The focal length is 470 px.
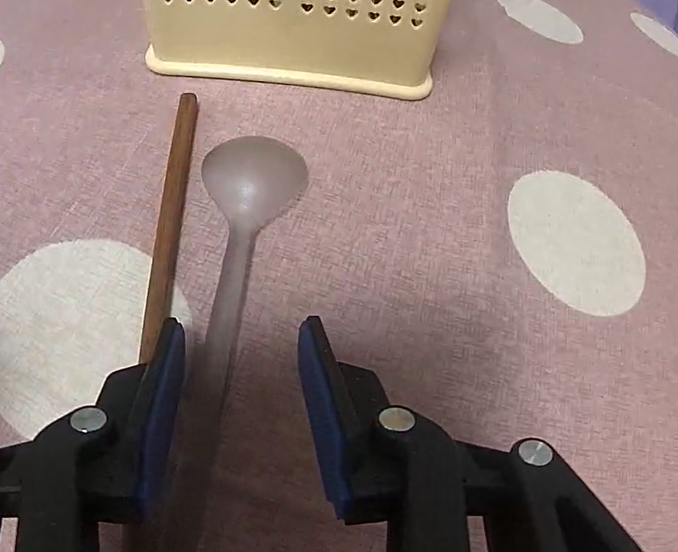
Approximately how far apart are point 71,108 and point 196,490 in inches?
6.36

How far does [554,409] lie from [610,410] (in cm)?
2.5

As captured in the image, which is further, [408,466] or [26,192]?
[26,192]

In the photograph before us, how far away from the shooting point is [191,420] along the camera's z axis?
0.117 meters

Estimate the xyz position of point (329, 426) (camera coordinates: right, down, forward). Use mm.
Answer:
(-1, 28, 86)

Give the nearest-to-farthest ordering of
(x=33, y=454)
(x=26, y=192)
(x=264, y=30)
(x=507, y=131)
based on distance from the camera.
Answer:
(x=33, y=454)
(x=26, y=192)
(x=264, y=30)
(x=507, y=131)

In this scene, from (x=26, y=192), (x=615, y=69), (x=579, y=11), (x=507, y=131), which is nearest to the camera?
(x=26, y=192)

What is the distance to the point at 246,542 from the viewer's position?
0.341 ft

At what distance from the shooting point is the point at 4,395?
0.107 meters

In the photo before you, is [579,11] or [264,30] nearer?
[264,30]

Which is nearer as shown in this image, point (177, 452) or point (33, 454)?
point (33, 454)

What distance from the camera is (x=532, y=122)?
20.7 cm

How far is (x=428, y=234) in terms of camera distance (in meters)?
0.162

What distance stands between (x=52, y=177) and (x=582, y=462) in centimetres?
20.9

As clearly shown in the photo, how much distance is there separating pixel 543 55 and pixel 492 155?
0.385 ft

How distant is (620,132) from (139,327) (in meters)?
0.253

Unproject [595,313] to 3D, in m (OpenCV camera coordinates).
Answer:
(0.096, 0.016, 0.156)

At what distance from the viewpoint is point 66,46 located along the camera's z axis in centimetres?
19.1

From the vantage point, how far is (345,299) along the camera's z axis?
0.144 m

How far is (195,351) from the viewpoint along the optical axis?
127 millimetres

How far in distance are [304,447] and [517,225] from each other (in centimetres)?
11.2

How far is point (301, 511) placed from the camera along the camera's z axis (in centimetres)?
11.0

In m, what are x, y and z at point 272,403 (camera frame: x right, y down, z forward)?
(-0.017, 0.035, 0.124)
